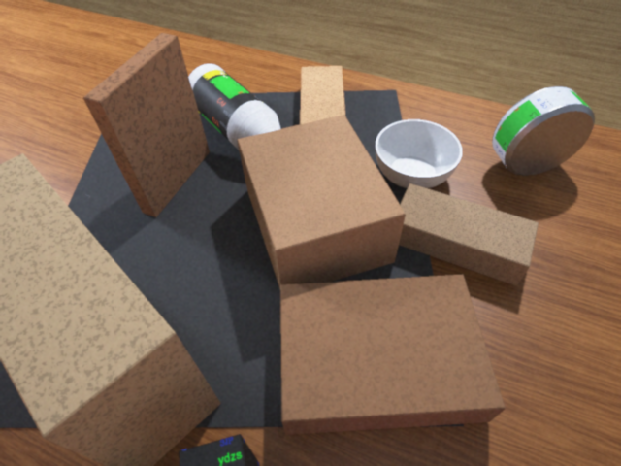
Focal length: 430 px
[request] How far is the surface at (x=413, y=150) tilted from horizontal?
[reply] Approx. 44 degrees.
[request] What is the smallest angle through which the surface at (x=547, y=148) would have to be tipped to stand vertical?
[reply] Approx. 0 degrees.
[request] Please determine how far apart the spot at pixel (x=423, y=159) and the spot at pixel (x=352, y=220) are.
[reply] Approx. 17 cm.
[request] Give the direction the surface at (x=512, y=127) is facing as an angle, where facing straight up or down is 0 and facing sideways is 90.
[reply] Approx. 66 degrees.
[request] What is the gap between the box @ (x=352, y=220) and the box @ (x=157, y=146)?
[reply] Approx. 7 cm.
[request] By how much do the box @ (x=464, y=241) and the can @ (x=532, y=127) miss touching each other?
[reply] Approx. 7 cm.
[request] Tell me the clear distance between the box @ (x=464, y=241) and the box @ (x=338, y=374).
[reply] Approx. 3 cm.
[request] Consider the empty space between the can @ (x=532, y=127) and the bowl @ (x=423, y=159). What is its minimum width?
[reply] Approx. 4 cm.
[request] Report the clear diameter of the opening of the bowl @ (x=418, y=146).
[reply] Approx. 8 cm.
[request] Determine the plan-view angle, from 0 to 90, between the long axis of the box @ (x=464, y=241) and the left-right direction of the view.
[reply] Approx. 26 degrees.
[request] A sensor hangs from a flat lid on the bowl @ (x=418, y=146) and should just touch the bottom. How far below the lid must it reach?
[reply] Approx. 3 cm.
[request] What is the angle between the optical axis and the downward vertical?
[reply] Approx. 38 degrees.
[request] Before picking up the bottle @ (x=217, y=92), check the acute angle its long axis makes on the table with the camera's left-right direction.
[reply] Approx. 51 degrees.
